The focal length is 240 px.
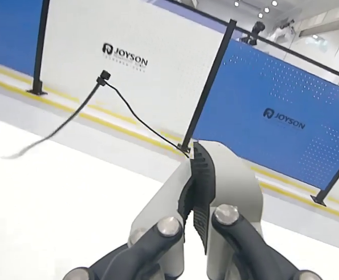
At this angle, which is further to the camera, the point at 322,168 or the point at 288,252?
the point at 322,168

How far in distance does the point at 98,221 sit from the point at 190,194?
36.3 cm

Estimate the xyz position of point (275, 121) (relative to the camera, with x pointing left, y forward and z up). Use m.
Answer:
(-0.919, 2.068, 0.146)

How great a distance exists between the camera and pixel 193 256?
417 millimetres

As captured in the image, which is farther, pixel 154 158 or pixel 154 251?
pixel 154 158

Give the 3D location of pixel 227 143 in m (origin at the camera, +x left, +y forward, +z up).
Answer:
(-0.530, 2.249, -0.052)

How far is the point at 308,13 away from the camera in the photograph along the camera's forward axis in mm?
5611

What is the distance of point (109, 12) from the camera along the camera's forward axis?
6.682 feet

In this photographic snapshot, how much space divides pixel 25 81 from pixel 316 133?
2687 millimetres

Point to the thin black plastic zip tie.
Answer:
[103,77]

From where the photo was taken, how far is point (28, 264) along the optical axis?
12.97 inches

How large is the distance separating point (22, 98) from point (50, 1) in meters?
0.83

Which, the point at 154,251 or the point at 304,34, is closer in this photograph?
the point at 154,251

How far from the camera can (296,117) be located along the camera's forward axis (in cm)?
201.6

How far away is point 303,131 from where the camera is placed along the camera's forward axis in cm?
204.6

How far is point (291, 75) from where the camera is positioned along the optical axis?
75.05 inches

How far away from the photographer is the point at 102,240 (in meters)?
0.40

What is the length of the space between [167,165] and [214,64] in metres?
0.92
